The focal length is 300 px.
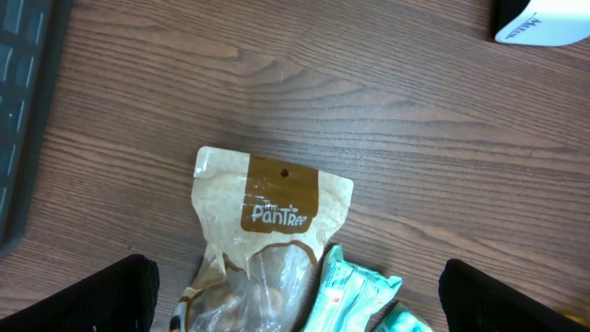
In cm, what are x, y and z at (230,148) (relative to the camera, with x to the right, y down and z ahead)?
(-6.5, -1.9, 29.7)

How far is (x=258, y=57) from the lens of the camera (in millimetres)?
296

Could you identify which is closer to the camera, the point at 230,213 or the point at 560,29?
the point at 230,213

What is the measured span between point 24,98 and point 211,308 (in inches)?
9.24

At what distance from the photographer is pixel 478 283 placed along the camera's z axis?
0.253ft

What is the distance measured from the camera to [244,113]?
297 millimetres

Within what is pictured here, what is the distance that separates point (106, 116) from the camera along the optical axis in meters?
0.29

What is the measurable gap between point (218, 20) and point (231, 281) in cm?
24.8

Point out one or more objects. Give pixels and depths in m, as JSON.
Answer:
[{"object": "bread bag", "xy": [272, 212], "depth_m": 0.250}]

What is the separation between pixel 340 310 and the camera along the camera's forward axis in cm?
28.0

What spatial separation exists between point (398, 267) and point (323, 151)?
0.15 metres

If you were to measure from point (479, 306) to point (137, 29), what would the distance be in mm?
337

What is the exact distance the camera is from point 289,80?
0.978ft

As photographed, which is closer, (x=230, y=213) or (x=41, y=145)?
(x=230, y=213)

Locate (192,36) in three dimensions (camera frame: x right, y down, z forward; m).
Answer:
(-0.102, -0.128, 0.291)

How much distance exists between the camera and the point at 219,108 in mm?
295

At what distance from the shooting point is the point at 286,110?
299 millimetres
